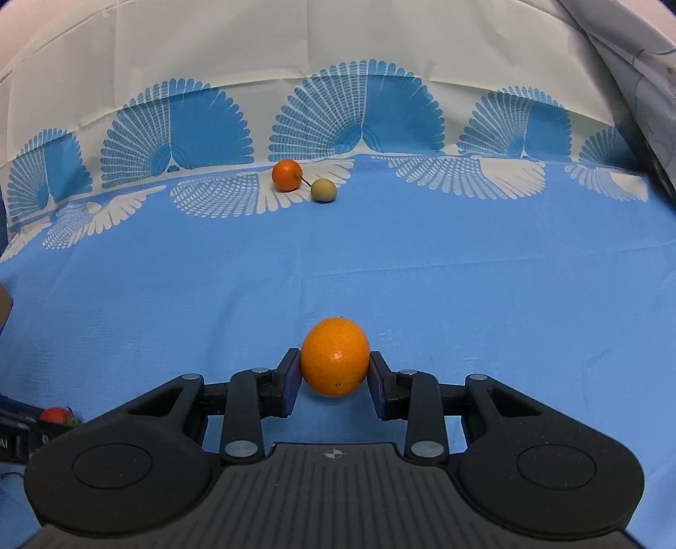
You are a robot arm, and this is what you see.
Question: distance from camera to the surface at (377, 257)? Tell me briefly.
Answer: Estimated at 255 millimeters.

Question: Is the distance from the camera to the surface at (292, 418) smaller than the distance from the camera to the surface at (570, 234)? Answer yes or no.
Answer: Yes.

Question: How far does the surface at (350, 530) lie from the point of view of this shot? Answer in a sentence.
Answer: That's 37 millimeters.

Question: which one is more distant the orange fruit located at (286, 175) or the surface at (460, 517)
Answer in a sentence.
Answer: That would be the orange fruit located at (286, 175).

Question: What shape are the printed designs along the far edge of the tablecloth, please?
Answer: Fan or scallop shapes

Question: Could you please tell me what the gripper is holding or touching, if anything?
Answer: A round orange fruit

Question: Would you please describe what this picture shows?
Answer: A black two-fingered gripper has an orange fruit between its fingertips above a blue cloth with a patterned border, with two smaller round items lying farther back and a reddish item at the left edge.

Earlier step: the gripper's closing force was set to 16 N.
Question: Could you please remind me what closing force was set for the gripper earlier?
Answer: The closing force was set to 16 N.

